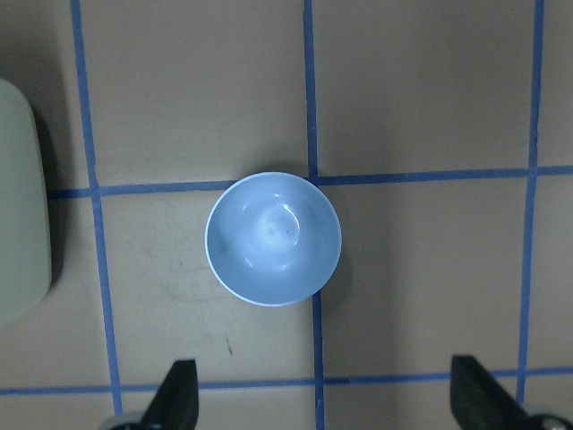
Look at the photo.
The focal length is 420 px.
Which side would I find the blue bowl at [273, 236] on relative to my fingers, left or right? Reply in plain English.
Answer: In the photo, the blue bowl at [273, 236] is found to the left of the gripper.
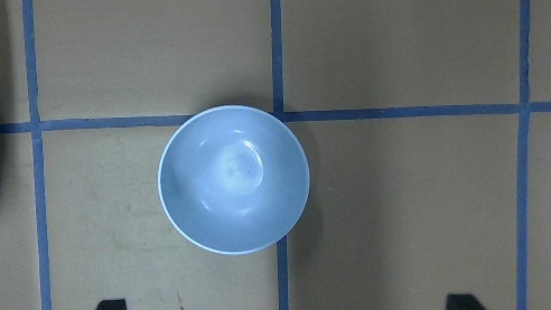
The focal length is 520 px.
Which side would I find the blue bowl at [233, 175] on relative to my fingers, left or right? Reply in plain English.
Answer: In the photo, the blue bowl at [233, 175] is found to the left of the gripper.
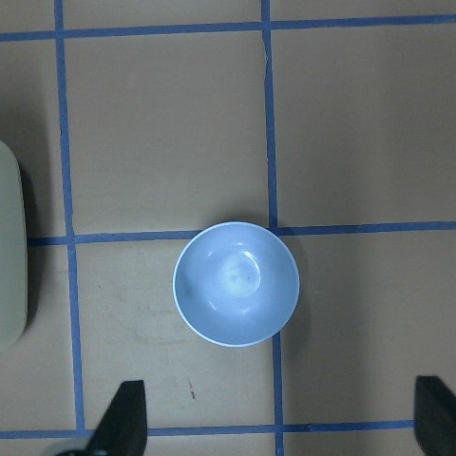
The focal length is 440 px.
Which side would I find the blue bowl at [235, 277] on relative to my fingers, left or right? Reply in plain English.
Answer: In the photo, the blue bowl at [235, 277] is found to the left of the gripper.
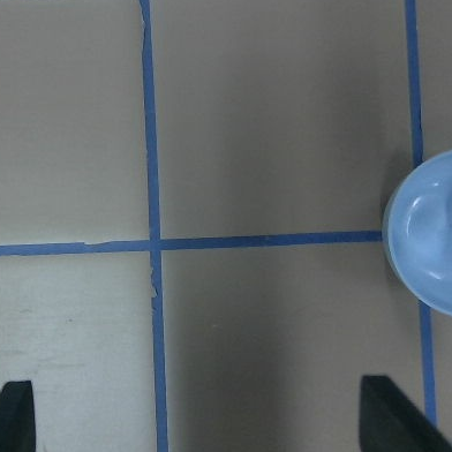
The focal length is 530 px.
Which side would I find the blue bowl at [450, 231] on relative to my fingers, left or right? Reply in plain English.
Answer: In the photo, the blue bowl at [450, 231] is found to the right of the gripper.
